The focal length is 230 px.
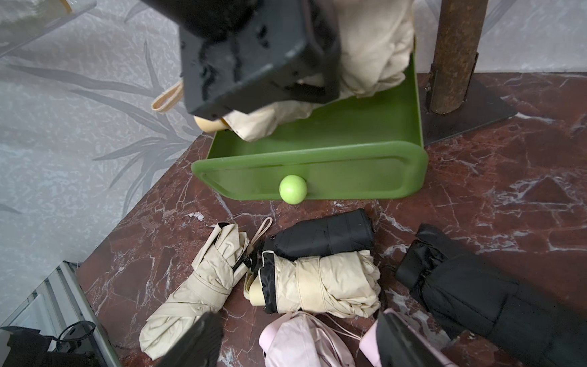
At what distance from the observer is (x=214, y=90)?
3.86 inches

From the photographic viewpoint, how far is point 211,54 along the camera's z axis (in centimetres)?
10.0

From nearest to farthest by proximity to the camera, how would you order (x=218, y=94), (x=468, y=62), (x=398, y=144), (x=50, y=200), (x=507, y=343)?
(x=218, y=94) < (x=398, y=144) < (x=507, y=343) < (x=468, y=62) < (x=50, y=200)

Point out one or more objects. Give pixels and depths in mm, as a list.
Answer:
- pink umbrella [307, 351]: 215 mm

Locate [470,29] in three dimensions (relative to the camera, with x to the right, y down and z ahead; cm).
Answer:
(23.3, -18.9, 30.0)

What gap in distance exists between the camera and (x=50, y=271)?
0.54 m

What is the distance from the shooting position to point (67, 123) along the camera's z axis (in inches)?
20.06

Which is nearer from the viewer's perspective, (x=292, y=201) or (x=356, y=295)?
(x=292, y=201)

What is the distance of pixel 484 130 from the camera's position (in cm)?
35.8

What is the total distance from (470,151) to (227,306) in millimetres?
433

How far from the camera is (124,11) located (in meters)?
0.54

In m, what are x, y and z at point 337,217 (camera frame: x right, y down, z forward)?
(0.059, 0.043, 0.305)

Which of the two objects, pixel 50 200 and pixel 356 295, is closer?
pixel 356 295

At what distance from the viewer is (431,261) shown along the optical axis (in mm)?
235

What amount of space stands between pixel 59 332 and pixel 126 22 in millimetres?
629

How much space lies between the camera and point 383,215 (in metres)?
0.34

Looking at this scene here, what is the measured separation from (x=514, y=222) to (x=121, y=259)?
0.68 m

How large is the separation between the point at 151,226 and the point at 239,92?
20.62 inches
